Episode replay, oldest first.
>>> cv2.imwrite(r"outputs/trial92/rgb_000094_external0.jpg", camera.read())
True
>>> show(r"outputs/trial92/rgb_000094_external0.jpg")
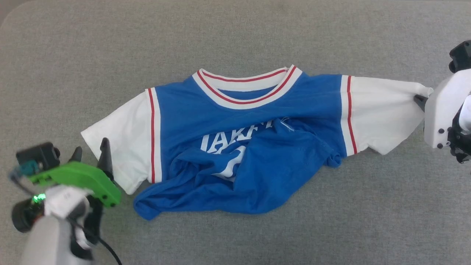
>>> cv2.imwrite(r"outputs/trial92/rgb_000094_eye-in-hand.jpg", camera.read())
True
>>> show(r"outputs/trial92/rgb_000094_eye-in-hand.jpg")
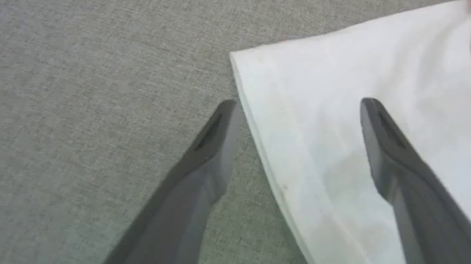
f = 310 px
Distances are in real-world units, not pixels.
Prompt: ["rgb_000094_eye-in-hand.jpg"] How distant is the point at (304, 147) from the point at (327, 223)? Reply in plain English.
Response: Measured point to point, the point at (327, 223) and the point at (304, 147) are 1.2 inches apart.

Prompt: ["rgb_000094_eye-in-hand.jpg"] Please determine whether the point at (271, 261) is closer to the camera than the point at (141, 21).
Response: Yes

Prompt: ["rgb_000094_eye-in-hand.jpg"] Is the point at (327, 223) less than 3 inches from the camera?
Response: No

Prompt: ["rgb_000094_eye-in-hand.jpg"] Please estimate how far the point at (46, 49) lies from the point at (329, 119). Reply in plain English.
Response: The point at (46, 49) and the point at (329, 119) sit about 5.3 inches from each other.

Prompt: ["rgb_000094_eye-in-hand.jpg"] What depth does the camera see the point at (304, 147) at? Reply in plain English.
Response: The point at (304, 147) is at a depth of 5.1 inches.

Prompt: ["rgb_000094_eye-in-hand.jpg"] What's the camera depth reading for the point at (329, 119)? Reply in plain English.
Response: From the lens, the point at (329, 119) is about 5.2 inches away.

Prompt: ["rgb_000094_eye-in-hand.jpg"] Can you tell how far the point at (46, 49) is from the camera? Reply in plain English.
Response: The distance between the lens and the point at (46, 49) is 6.0 inches.

